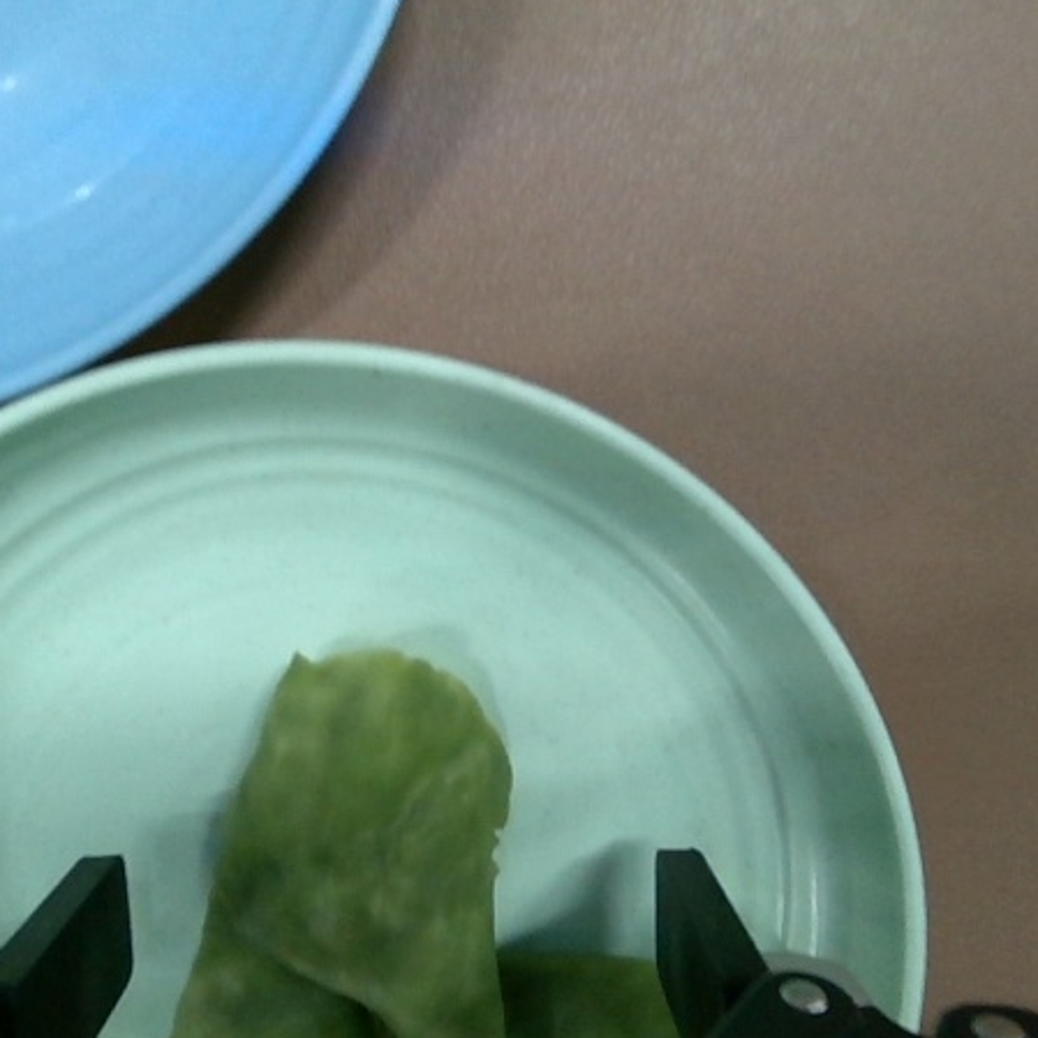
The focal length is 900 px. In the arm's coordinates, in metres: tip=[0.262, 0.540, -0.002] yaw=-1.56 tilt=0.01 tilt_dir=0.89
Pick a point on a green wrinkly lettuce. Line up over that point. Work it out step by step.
Green wrinkly lettuce: at (347, 967)
Going straight down, the gripper lands at: (395, 863)
Offset right in the picture ≈ -0.006 m
Offset up in the picture ≈ -0.004 m
Picture right, in the arm's axes = (cos(yaw), sin(yaw)) = (cos(-1.56), sin(-1.56)) = (0.011, -1.000)
Picture up, in the arm's axes = (-sin(yaw), cos(yaw)) = (1.000, 0.011)
Move = offset right × picture right + offset up × picture up = -0.006 × (0.011, -1.000) + (-0.004) × (1.000, 0.011) = (-0.004, 0.006) m
Goal = tip + move = (0.262, 0.540) + (-0.004, 0.006) = (0.258, 0.546) m
Distance to move = √((-0.004)² + 0.006²) = 0.007 m
Lined up already (within 0.02 m)? 0.007 < 0.02, so yes
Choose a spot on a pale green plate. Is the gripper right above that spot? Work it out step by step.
Pale green plate: at (15, 673)
Going straight down, the gripper lands at: (395, 863)
Offset right in the picture ≈ -0.063 m
Offset up in the picture ≈ 0.039 m
Picture right, in the arm's axes = (cos(yaw), sin(yaw)) = (cos(-1.56), sin(-1.56)) = (0.011, -1.000)
Picture up, in the arm's axes = (-sin(yaw), cos(yaw)) = (1.000, 0.011)
Move = offset right × picture right + offset up × picture up = -0.063 × (0.011, -1.000) + 0.039 × (1.000, 0.011) = (0.038, 0.063) m
Goal = tip + move = (0.262, 0.540) + (0.038, 0.063) = (0.300, 0.603) m
Distance to move = √(0.038² + 0.063²) = 0.074 m
Lined up (within 0.02 m)? 0.074 ≥ 0.02, so no
